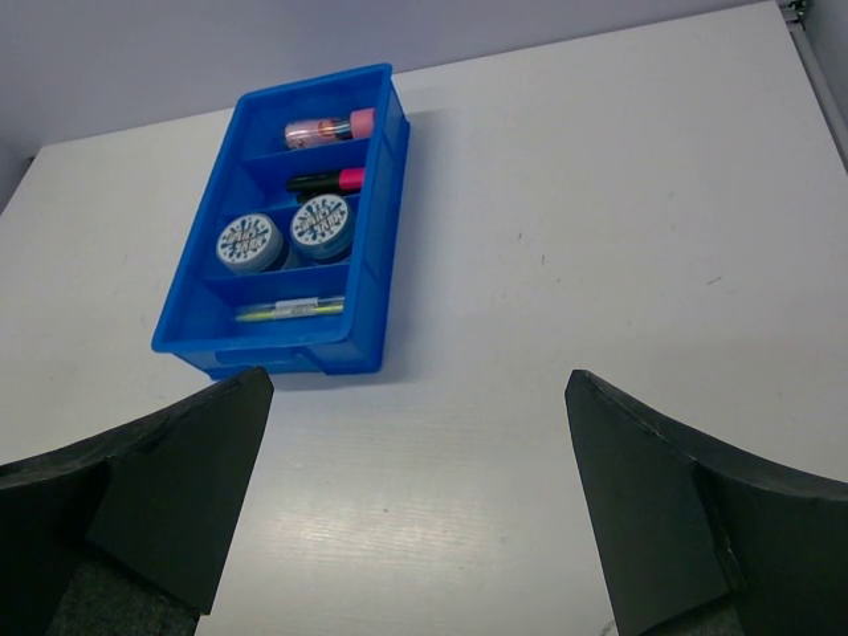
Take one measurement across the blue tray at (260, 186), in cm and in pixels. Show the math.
Real span ≈ 20.6 cm
Opposite edges: (199, 209), (395, 233)
Span in pixels = √((395 − 199)² + (233 − 209)²) = 197 px
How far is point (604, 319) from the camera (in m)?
0.452
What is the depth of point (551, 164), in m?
0.552
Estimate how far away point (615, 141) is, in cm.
54.5
